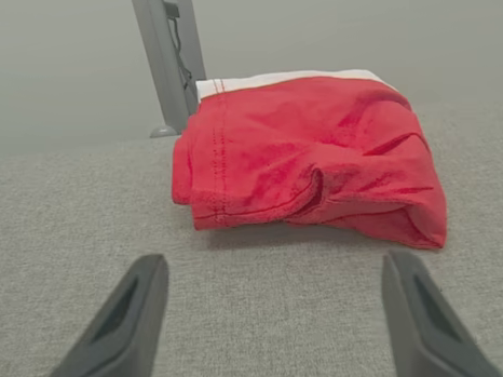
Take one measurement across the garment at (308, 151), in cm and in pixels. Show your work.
Physical size ≈ 14.0 cm
Endpoints: (177, 140), (432, 162)
Size in the image = sqrt((432 - 177)^2 + (162 - 140)^2) = 256 px
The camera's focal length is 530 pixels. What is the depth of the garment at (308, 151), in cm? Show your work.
Depth = focal length * physical size / size in the image = 530 * 14.0 / 256 = 29.0 cm
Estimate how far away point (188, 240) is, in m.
0.291
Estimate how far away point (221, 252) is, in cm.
28.0
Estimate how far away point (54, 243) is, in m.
0.302
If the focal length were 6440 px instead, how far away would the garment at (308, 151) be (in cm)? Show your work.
Depth = focal length * physical size / size in the image = 6440 * 14.0 / 256 = 352.2 cm
